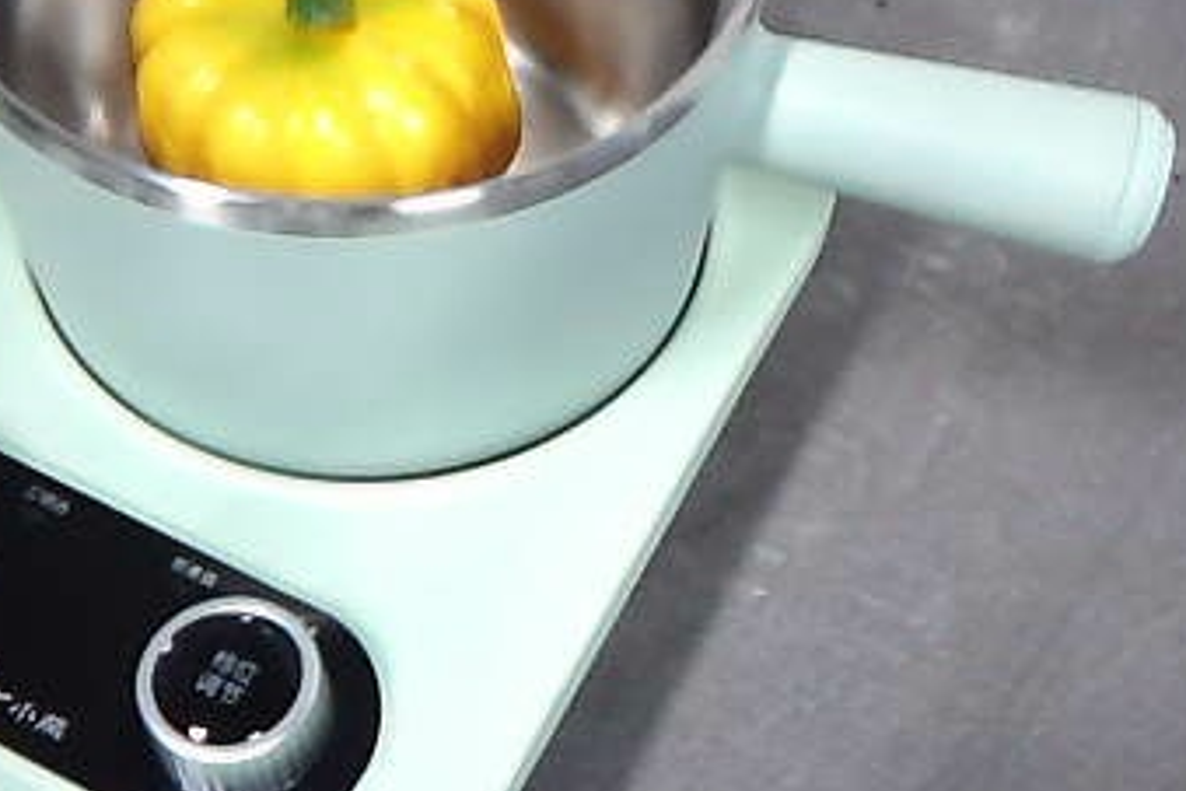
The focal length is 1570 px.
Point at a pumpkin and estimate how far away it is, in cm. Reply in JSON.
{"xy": [323, 47], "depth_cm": 31.6}
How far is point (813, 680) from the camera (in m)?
0.369
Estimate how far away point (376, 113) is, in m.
0.314
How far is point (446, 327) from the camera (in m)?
0.284
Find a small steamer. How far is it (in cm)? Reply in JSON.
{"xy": [386, 299], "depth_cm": 27.3}
